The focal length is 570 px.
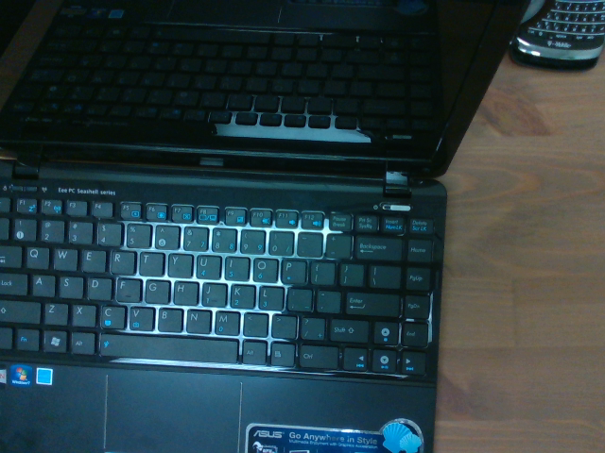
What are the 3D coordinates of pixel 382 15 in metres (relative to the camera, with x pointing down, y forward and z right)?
(-0.120, 0.324, 0.045)

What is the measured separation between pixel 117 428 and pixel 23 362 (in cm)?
6.3

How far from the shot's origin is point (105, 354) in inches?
12.26

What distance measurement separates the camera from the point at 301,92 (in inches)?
12.72

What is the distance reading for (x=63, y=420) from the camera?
0.308m

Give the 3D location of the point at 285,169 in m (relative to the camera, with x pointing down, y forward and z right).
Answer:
(-0.034, 0.329, -0.009)

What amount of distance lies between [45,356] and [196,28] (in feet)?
0.653

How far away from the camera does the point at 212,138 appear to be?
323 millimetres

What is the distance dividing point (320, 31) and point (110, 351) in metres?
0.212

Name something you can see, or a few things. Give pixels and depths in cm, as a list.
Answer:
- phone (562,38): 35.8 cm

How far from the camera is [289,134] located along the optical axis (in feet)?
1.057

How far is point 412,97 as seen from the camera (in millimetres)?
321

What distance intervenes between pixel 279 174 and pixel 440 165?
90 millimetres

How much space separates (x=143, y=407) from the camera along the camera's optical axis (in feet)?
1.009

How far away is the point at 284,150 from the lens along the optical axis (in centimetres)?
32.2
